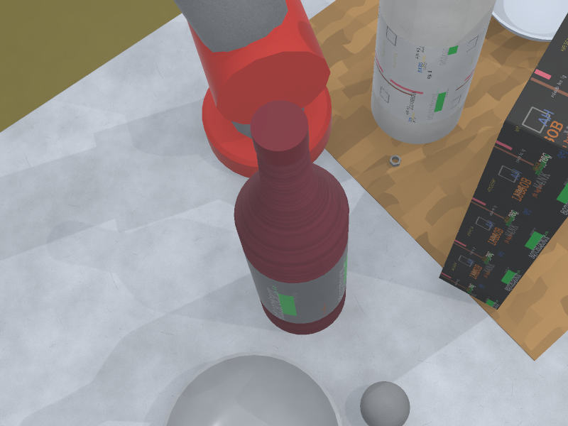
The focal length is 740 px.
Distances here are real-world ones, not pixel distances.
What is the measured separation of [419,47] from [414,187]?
0.525ft

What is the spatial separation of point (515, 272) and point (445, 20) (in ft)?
0.63

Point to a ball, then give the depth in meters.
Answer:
(385, 405), 0.579 meters

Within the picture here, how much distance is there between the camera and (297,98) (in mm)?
600

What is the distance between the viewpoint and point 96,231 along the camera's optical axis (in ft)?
2.28

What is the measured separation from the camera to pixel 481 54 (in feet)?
2.43

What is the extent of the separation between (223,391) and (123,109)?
11.96 inches

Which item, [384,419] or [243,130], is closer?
[384,419]

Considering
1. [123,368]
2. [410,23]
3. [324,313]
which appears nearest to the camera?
[410,23]

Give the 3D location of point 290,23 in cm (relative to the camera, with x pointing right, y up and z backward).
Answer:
(0.4, 14.1, -55.4)

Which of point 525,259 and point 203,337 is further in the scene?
point 203,337

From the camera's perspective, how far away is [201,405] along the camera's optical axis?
1.996 ft

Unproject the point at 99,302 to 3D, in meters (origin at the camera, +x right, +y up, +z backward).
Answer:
(-0.166, -0.081, -0.668)

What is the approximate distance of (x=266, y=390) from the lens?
618 millimetres

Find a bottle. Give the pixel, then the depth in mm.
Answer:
[293,224], 448 mm

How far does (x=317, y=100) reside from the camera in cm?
69.3

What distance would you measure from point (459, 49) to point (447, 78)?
0.04 m

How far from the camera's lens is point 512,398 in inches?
24.14

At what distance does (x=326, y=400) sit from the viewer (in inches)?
22.98
